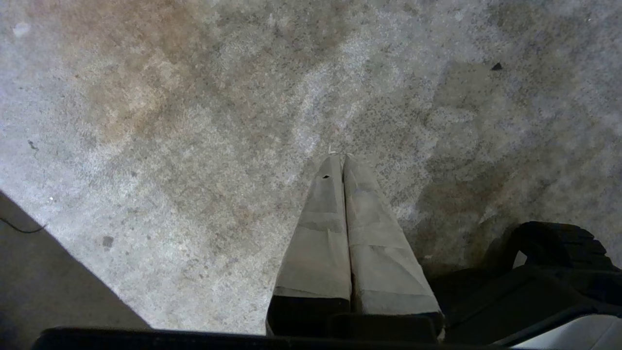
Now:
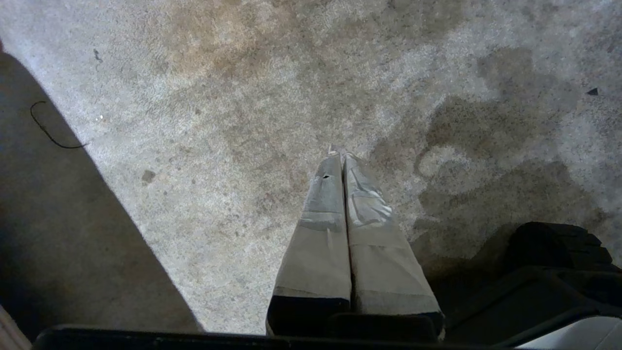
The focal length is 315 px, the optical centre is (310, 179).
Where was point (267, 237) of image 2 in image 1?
[229, 273]
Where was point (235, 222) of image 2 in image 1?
[197, 266]
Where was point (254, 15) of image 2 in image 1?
[157, 76]
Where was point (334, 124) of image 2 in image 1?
[258, 156]
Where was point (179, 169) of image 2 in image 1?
[132, 229]
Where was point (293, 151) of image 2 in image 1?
[228, 189]
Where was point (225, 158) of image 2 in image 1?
[170, 210]
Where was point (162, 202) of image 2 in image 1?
[126, 262]
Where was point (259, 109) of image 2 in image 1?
[187, 158]
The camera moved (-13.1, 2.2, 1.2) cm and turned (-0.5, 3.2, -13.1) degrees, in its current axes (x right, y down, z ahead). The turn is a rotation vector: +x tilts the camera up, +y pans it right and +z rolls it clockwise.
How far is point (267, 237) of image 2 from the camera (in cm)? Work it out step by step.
Match in image 1: (229, 273)
Lens distortion: small
Without the rotation = (229, 273) rotated by (0.5, -3.2, 13.1) degrees = (191, 249)
Shift in x = 191 - 267 = -76 px
Pixels from centre = 191 - 310 = -119 px
Depth = (focal length * move right - pixels from centre * move ahead) / shift = (315 * (-13.1) - (-119) * 1.2) / (-76) = (-4126.5 - (-142.8)) / (-76) = -3983.7 / (-76) = 52.4 cm
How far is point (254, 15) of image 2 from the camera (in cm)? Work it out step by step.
Match in image 1: (157, 76)
Lens distortion: small
Without the rotation = (157, 76) rotated by (0.5, -3.2, 13.1) degrees = (163, 35)
Shift in x = 163 - 254 = -91 px
Pixels from centre = 163 - 310 = -147 px
Depth = (focal length * move right - pixels from centre * move ahead) / shift = (315 * (-13.1) - (-147) * 1.2) / (-91) = (-4126.5 - (-176.4)) / (-91) = -3950.1 / (-91) = 43.4 cm
